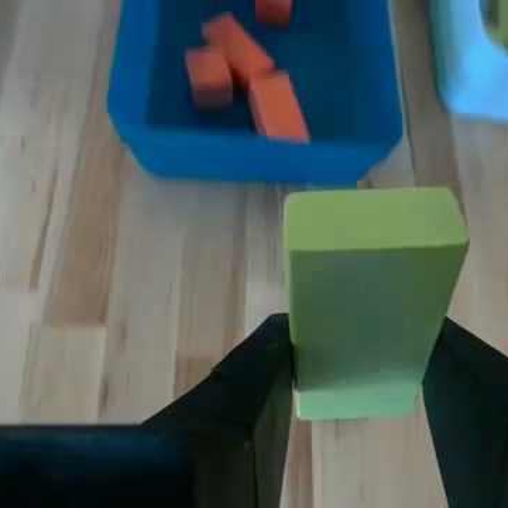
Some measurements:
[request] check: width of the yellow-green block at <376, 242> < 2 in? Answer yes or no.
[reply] yes
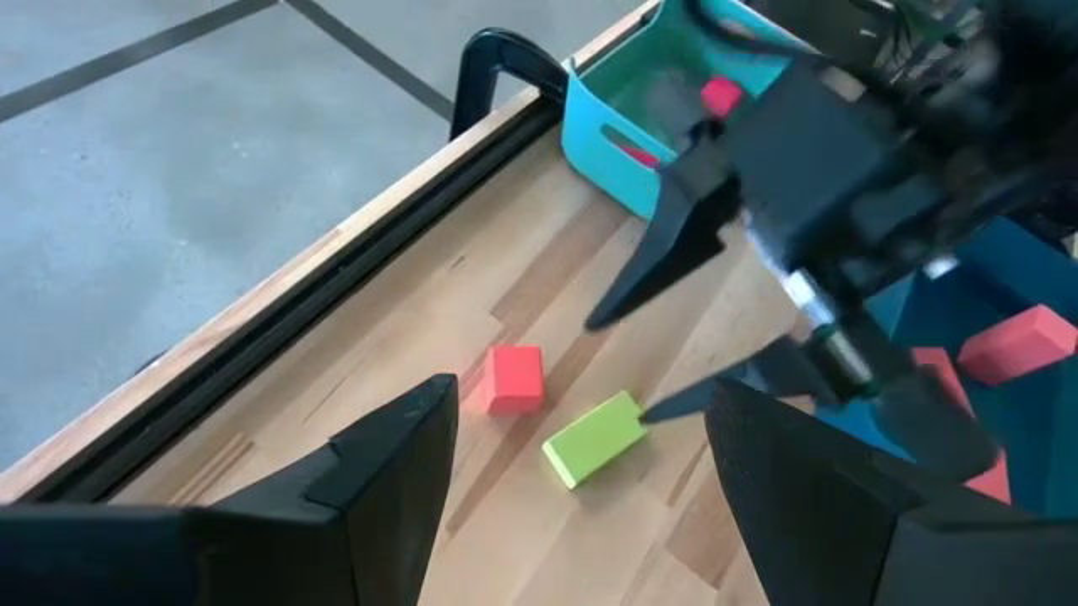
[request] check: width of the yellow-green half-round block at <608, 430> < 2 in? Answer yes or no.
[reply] yes
